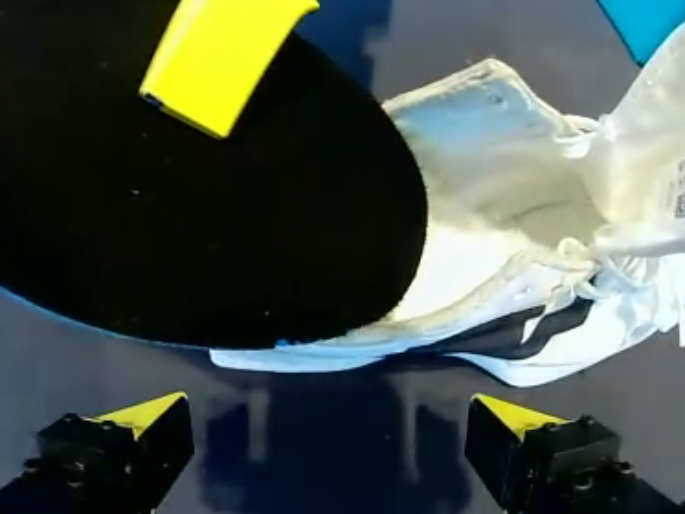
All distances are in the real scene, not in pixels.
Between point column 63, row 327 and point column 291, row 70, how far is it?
About 21.0 cm, straight-line.
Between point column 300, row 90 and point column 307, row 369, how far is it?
About 13.2 cm, straight-line.
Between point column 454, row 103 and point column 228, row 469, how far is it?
About 19.1 cm, straight-line.
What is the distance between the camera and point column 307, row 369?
17.9 cm.
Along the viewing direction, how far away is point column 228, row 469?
17.1 cm, roughly.
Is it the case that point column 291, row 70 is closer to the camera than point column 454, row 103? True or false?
true
